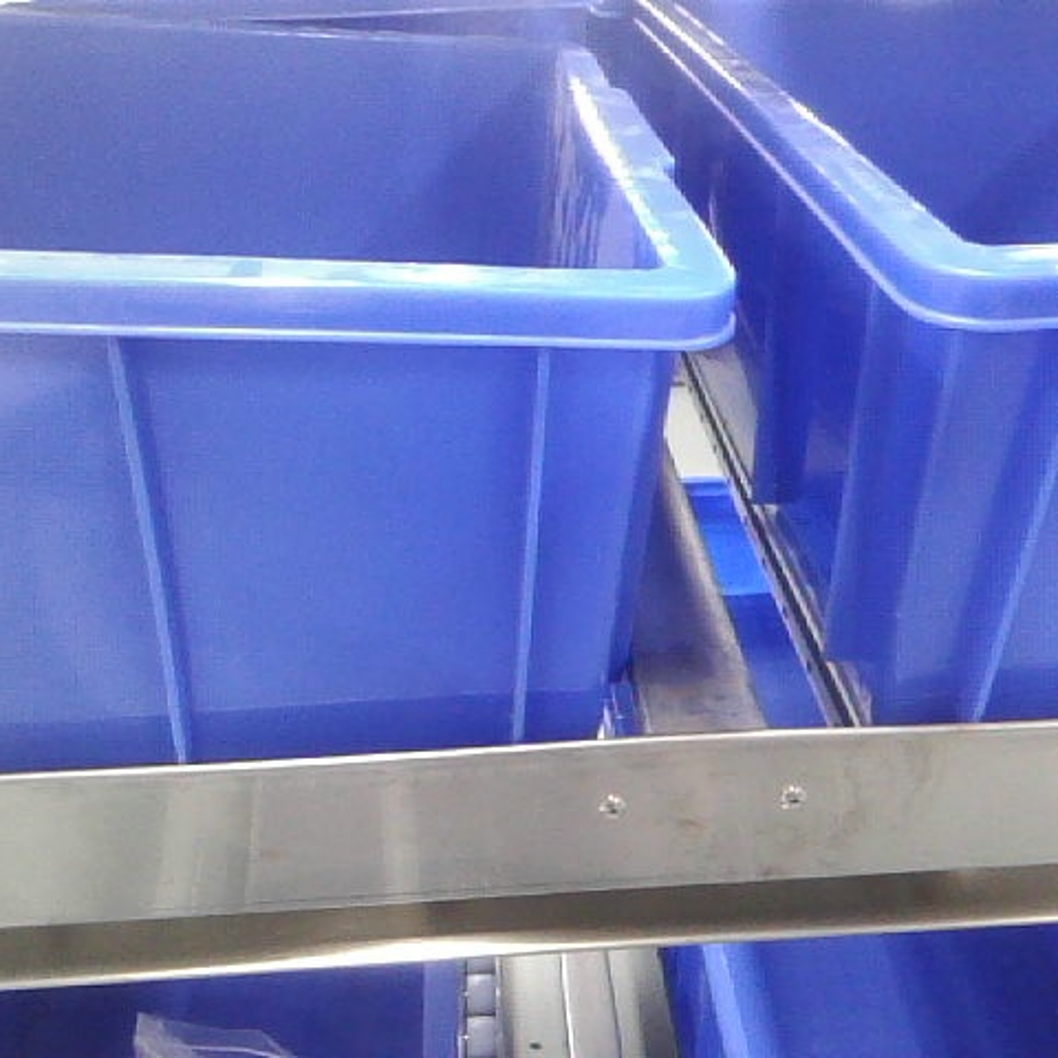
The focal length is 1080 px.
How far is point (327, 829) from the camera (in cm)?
33.8
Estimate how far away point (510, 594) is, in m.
0.31
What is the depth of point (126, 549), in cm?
29.4
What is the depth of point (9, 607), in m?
0.30
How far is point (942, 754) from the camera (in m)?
0.34
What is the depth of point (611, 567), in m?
0.31
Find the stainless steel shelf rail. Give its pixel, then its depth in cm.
(93, 873), 34.3 cm
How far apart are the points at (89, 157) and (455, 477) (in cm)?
37.5
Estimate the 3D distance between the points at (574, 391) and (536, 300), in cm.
3.5
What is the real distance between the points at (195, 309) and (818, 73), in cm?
55.2
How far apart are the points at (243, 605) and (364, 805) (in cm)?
7.5
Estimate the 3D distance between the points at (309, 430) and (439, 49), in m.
0.34
